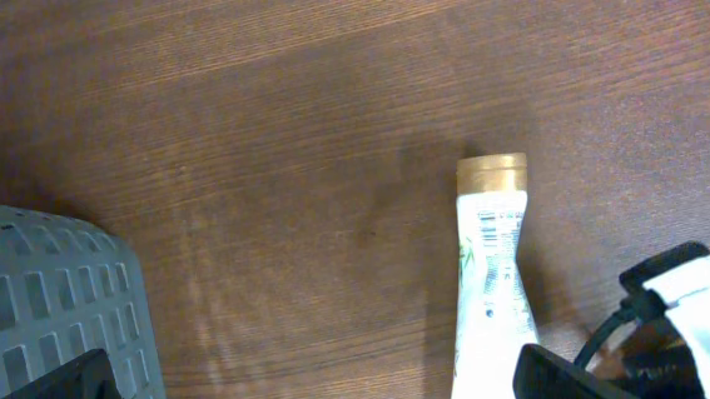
How much do the fingers need to go left or right to get in line with the tube at 495,314? 13.0 centimeters to the right
How far is the gold cap at 495,173 from where the picture was taken? 29.1 centimeters
Relative to my fingertips, how far to the side is the grey perforated plastic basket at 30,292? 15.2 centimeters to the left
what sideways move puts the gripper in line with the gold cap at 495,173? 12.8 centimeters to the right
tcp to the grey perforated plastic basket at 30,292 along the approach axis, how far 10.6 centimeters
